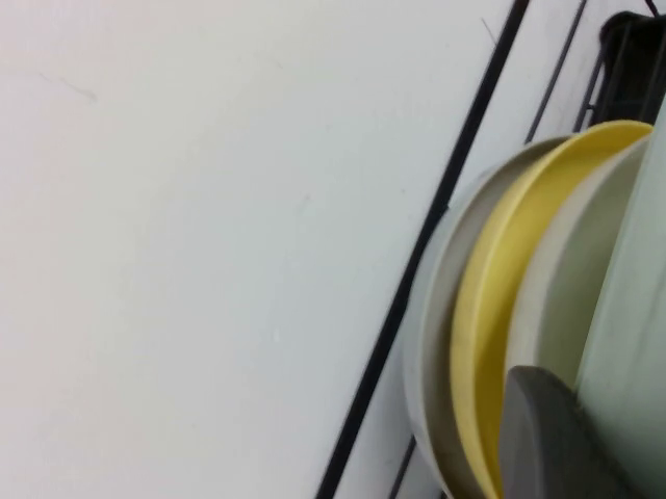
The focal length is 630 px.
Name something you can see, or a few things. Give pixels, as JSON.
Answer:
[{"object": "yellow plate", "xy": [498, 313]}, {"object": "cream-white plate", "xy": [432, 344]}]

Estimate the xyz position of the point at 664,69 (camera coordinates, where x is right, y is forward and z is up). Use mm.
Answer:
(228, 431, 129)

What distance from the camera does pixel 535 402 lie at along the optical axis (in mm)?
95

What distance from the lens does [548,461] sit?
0.260 feet

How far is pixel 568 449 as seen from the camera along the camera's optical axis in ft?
0.270

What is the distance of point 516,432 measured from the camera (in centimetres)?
10.2

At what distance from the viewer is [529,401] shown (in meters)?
0.096

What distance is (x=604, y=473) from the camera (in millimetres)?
77

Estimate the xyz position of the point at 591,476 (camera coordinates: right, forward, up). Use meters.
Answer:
(0.031, 0.076, -0.026)

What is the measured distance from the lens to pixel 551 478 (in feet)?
0.248

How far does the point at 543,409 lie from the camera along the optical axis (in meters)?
0.093
